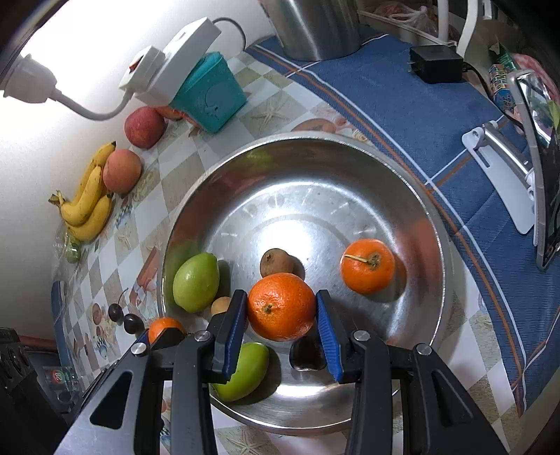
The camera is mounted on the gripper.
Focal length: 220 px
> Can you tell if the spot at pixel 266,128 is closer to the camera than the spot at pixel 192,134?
Yes
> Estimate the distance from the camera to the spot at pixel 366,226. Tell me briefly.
Roughly 156 mm from the viewpoint.
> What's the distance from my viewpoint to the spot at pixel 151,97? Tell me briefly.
148 mm, roughly.
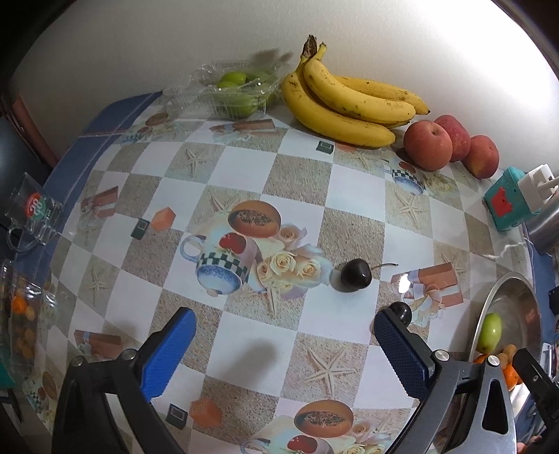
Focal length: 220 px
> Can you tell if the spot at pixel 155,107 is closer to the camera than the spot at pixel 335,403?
No
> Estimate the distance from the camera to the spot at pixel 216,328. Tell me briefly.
Roughly 172 mm from the viewpoint.
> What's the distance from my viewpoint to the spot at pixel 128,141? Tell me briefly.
267 mm, roughly.
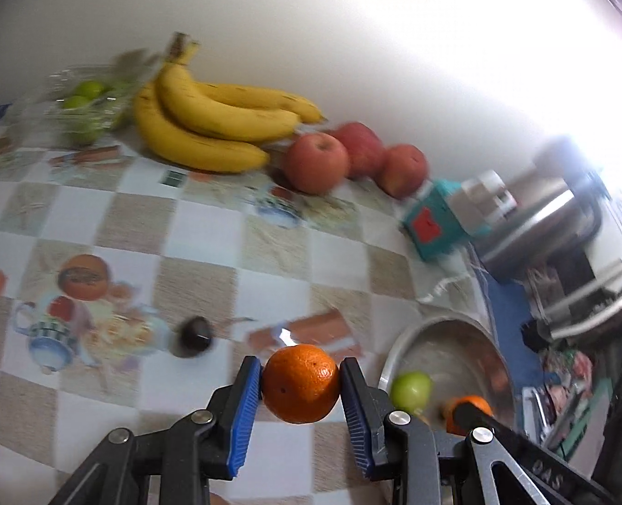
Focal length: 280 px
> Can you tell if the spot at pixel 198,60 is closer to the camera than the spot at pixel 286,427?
No
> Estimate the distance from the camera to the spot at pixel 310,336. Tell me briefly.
Roughly 231 mm from the viewpoint.
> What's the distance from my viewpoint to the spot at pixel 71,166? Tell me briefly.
215 mm, roughly.
